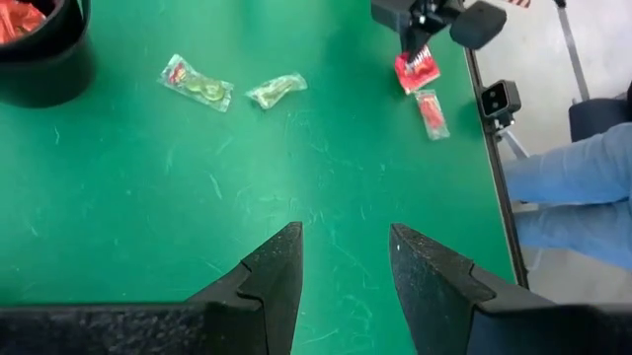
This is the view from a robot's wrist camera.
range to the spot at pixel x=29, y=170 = 31.0 cm
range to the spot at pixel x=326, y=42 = 44.9 cm
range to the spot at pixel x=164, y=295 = 31.8 cm
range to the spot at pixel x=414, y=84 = 45.7 cm
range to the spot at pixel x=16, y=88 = 27.9 cm
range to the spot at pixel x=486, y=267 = 43.4 cm
